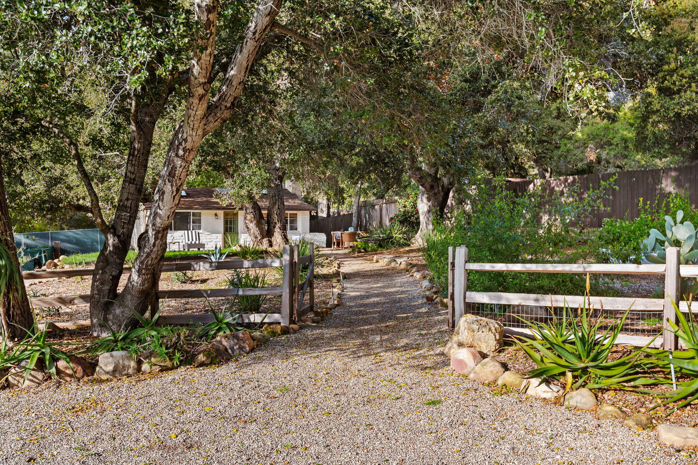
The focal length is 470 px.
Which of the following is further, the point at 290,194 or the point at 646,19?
the point at 290,194

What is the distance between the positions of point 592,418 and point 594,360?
631mm

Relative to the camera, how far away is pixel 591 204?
6367 mm

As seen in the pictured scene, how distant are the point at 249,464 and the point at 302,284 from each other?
471cm

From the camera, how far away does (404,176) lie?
64.9 feet

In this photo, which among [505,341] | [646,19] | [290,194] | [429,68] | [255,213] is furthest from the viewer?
[290,194]

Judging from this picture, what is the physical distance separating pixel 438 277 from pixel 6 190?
7173 millimetres

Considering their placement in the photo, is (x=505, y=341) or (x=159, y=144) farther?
(x=159, y=144)

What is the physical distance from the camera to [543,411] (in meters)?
3.57

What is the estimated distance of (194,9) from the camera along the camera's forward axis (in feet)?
17.0

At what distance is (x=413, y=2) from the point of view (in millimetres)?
6621

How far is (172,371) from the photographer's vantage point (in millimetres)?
4863

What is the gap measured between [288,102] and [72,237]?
16327mm

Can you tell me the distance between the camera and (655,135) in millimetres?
15445

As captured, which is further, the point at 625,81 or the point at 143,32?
the point at 625,81

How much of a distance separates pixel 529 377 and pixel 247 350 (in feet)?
9.99

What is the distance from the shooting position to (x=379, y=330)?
6395mm

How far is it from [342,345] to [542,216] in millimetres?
10258

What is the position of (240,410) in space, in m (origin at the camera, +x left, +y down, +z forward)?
(0.86, 1.42, 3.76)

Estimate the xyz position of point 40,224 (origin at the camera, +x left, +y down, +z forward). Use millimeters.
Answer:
(15188, -403, 23188)

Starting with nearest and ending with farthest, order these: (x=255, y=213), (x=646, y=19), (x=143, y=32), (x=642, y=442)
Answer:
(x=642, y=442) < (x=143, y=32) < (x=646, y=19) < (x=255, y=213)

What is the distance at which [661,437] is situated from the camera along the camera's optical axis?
9.96 feet

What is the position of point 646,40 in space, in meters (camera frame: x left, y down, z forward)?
(-7.51, -4.85, 11.91)
